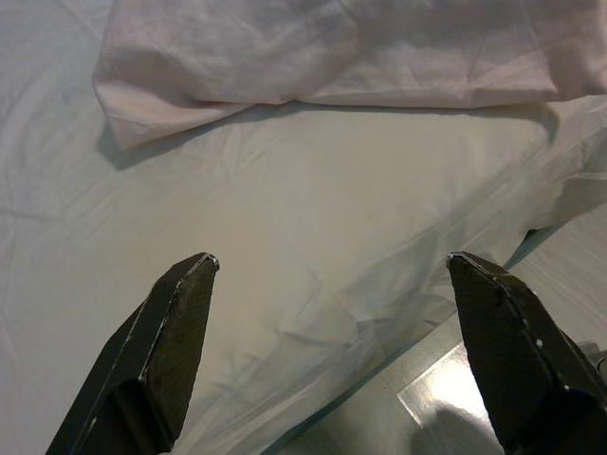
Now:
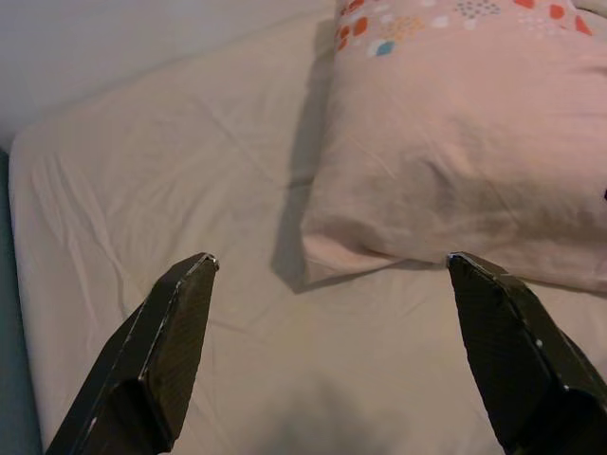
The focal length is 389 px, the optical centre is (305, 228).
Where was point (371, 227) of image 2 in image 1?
[176, 58]
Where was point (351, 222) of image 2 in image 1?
[148, 54]
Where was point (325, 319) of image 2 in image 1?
[148, 194]
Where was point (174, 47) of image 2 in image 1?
out of view
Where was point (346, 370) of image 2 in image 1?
[165, 246]
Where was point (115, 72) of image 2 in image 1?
out of view
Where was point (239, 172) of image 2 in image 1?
[77, 54]
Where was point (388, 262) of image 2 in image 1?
[221, 113]
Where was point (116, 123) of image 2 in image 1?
out of view
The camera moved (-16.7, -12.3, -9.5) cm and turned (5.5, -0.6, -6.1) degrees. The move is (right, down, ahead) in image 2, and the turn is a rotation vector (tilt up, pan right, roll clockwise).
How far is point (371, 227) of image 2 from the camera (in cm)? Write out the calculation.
In image 1: (176, 58)
Lens distortion: small
Without the rotation = (176, 58) rotated by (-5.5, 0.6, 6.1) degrees = (201, 89)
Parallax in x = 201 − 371 = -170 px
Pixels from centre = 201 − 305 = -104 px
Depth = (focal length × move right − pixels from centre × move ahead) / parallax = (389 × (-16.7) − (-104) × (-9.5)) / (-170) = (-6496.3 − 988) / (-170) = -7484.3 / (-170) = 44.0 cm
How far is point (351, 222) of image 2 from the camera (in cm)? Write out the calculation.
In image 1: (148, 54)
Lens distortion: small
Without the rotation = (148, 54) rotated by (-5.5, 0.6, 6.1) degrees = (175, 83)
Parallax in x = 175 − 351 = -176 px
Pixels from centre = 175 − 305 = -130 px
Depth = (focal length × move right − pixels from centre × move ahead) / parallax = (389 × (-16.7) − (-130) × (-9.5)) / (-176) = (-6496.3 − 1235) / (-176) = -7731.3 / (-176) = 43.9 cm
